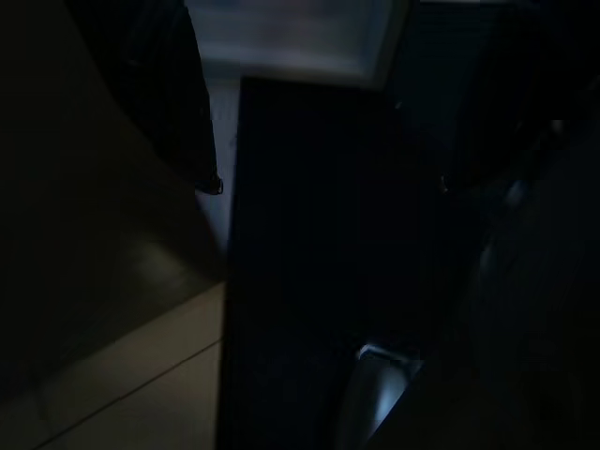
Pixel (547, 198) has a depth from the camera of 0.091 m.
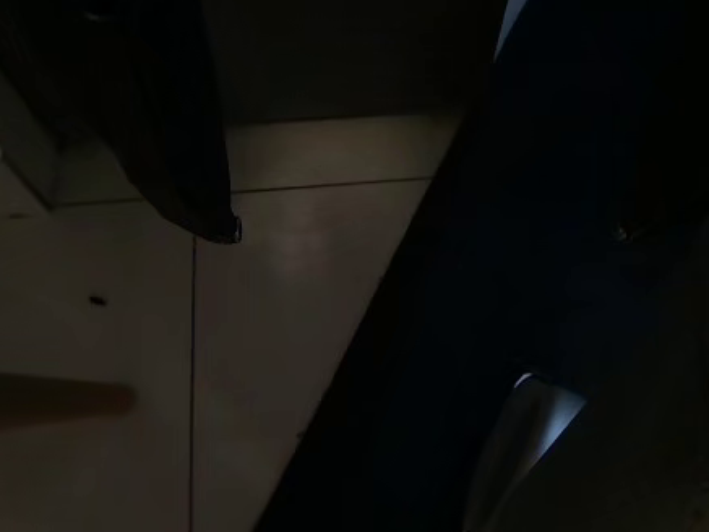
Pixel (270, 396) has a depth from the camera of 0.624 m.
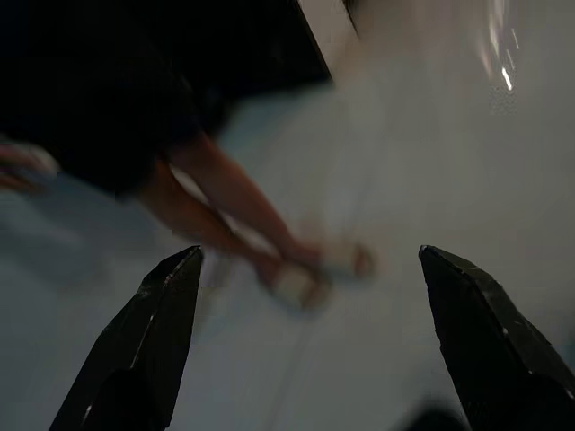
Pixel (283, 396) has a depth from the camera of 0.868 m.
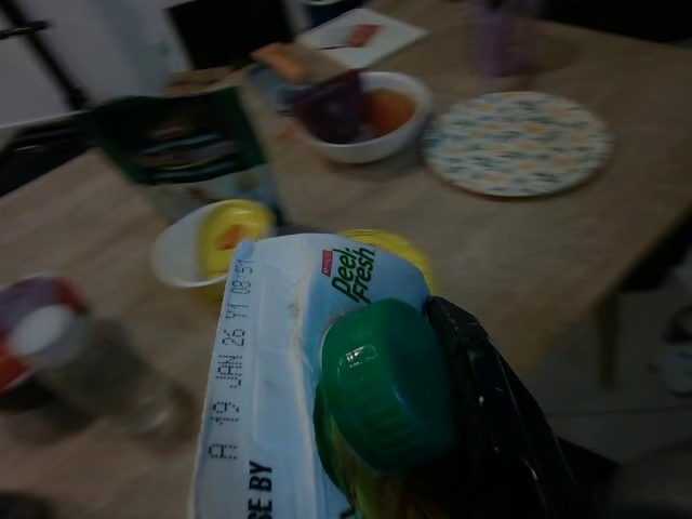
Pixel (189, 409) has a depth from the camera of 0.371 m.
